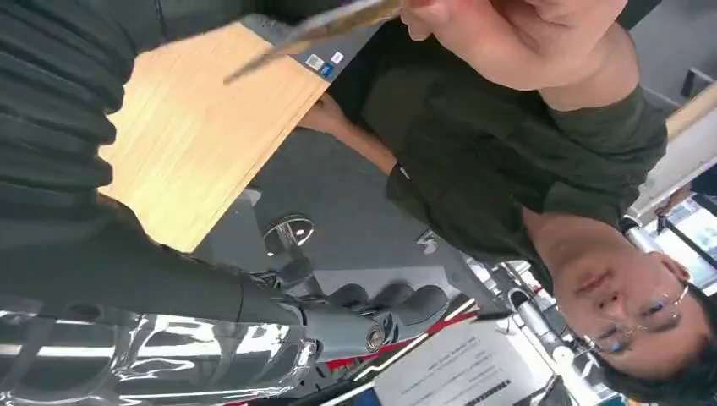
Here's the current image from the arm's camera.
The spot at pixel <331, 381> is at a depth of 4.4 ft.
